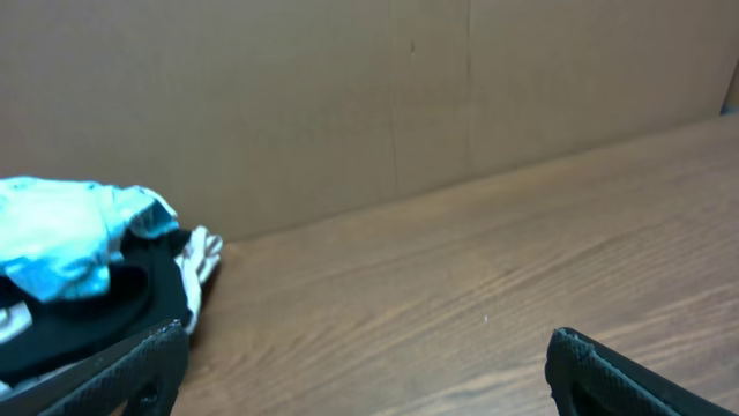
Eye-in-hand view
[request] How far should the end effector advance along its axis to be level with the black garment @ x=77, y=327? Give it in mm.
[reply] 152mm
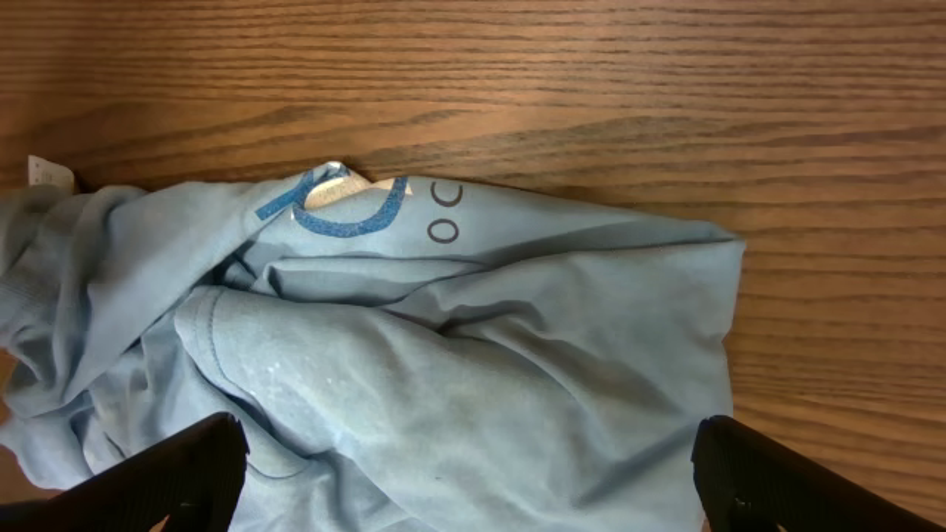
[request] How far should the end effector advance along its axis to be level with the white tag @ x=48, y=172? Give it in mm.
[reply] 189mm
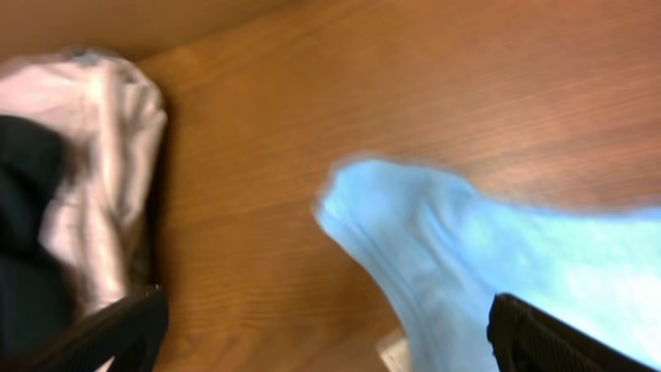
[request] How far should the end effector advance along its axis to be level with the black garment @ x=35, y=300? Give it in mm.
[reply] 61mm
